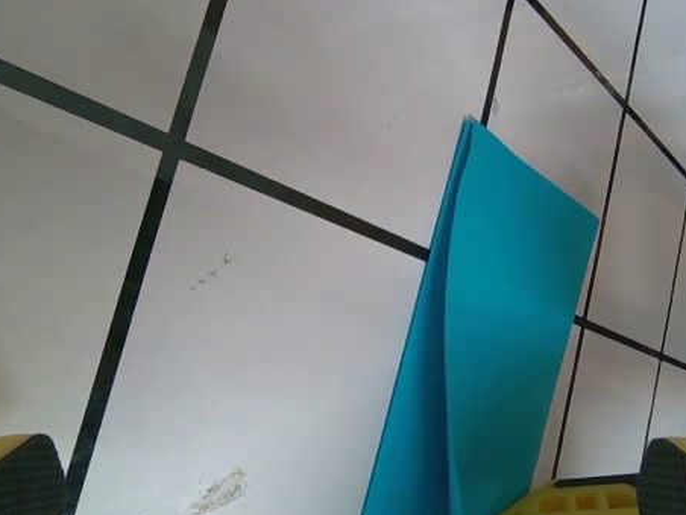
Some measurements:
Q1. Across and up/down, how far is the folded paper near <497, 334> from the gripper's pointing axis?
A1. right: 0.052 metres / down: 0.049 metres

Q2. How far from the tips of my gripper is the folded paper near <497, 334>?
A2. 0.128 metres

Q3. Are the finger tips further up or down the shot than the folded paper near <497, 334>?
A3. down

